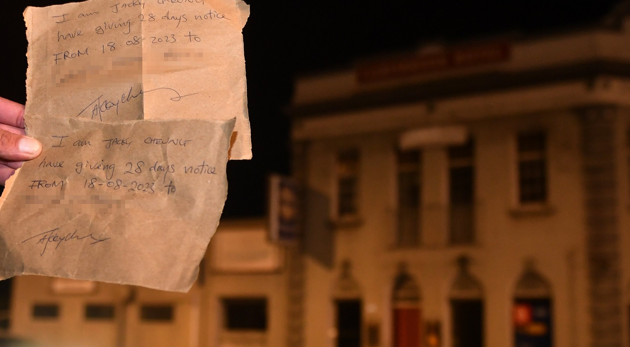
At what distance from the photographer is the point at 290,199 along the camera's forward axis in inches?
869

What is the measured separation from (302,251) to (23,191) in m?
20.7

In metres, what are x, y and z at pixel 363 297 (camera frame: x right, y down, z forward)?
(1.29, 3.32, 21.41)

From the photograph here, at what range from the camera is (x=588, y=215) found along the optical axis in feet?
61.8

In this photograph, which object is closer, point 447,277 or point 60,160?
point 60,160

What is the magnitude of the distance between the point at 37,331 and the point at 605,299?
60.5 feet

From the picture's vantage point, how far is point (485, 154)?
20.2 meters

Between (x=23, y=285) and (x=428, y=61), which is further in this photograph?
(x=23, y=285)

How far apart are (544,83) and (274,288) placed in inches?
366

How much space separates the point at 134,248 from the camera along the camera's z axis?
5.86 feet

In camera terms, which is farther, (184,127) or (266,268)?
(266,268)

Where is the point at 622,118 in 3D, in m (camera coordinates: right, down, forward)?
(7.20, -1.27, 18.92)

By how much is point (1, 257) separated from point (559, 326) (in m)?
18.3

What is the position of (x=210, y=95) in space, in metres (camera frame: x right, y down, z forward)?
(-0.24, -0.18, 1.84)

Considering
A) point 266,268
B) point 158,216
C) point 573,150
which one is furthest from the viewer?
point 266,268

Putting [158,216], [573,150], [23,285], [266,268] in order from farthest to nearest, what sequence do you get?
[23,285], [266,268], [573,150], [158,216]

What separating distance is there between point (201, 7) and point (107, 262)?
2.09ft

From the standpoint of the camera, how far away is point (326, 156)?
2259cm

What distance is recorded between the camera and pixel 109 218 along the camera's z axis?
1829 mm

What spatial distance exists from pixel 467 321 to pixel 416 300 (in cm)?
147

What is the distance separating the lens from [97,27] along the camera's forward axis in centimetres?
198

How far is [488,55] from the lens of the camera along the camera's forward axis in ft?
67.2

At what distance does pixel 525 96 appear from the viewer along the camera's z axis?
19.7 m
